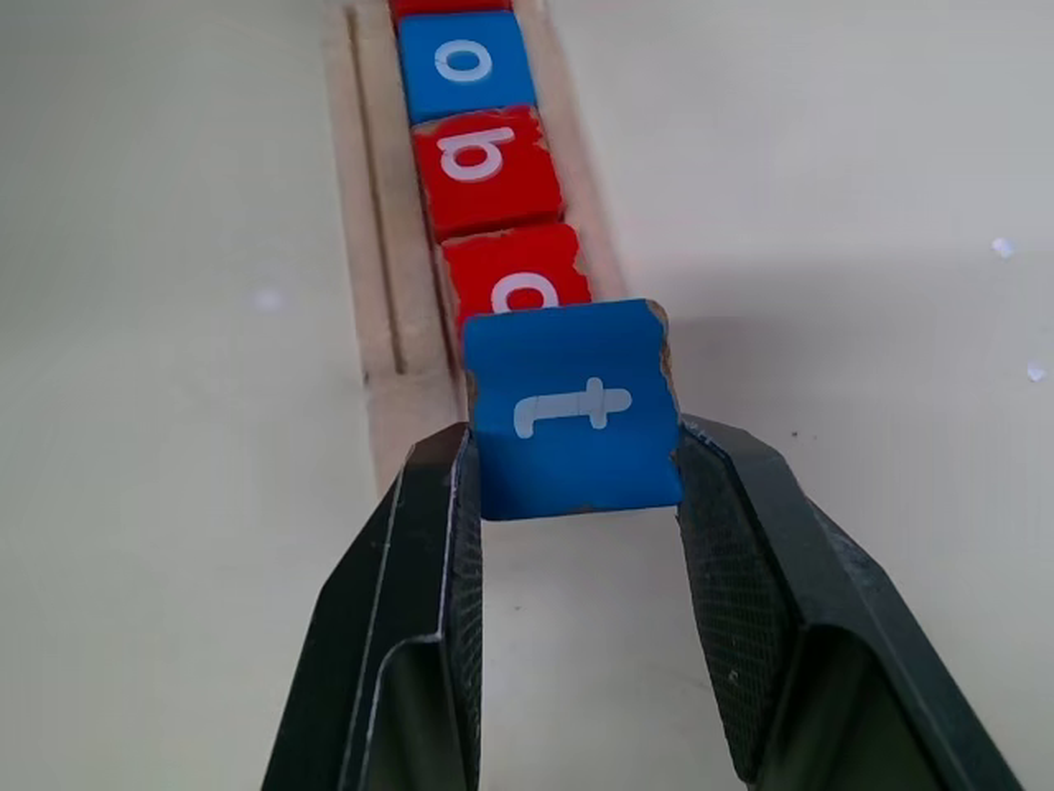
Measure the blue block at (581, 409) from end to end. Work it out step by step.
True size ≈ 3.0 cm
Edges: (471, 420), (674, 400)
Size in pixels = √((674 − 471)² + (420 − 400)²) = 204 px
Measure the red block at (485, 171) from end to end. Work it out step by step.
True size ≈ 2.9 cm
Edges: (424, 183), (551, 159)
Size in pixels = √((551 − 424)² + (183 − 159)²) = 129 px
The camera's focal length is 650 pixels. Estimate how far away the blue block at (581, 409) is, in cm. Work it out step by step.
Distance = focal length × true size / size in pixels = 650 × 3.0 / 204 = 9.6 cm
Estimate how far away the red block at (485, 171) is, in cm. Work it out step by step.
Distance = focal length × true size / size in pixels = 650 × 2.9 / 129 = 14.6 cm
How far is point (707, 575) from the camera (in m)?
0.085
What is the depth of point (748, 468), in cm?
7.6
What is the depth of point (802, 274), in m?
0.153
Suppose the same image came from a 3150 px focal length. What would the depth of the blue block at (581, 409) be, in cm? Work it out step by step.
Distance = focal length × true size / size in pixels = 3150 × 3.0 / 204 = 46.3 cm
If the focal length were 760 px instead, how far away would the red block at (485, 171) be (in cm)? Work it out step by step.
Distance = focal length × true size / size in pixels = 760 × 2.9 / 129 = 17.1 cm
